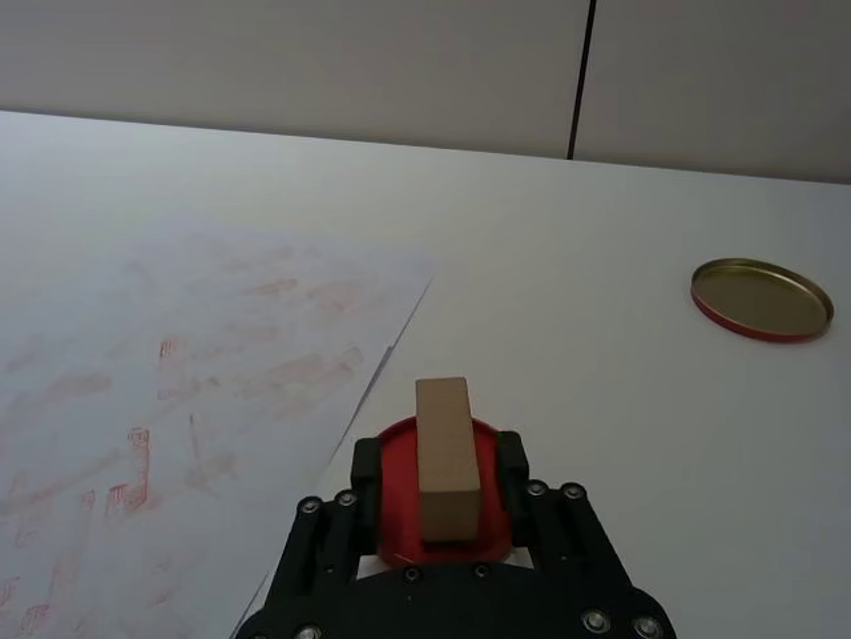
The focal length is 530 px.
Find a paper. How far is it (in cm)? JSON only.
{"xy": [174, 401], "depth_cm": 24.2}
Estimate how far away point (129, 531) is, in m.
0.194
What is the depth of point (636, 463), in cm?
21.1
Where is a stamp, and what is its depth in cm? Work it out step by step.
Position in the image: (446, 459)
Opposite edges: (443, 379), (452, 541)
Size in pixels = √((452 − 443)² + (541 − 379)²) = 162 px
Physical size ≈ 5.1 cm
Distance from the camera = focal length × physical size / size in pixels = 530 × 5.1 / 162 = 16.7 cm
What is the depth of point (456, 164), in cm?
41.3
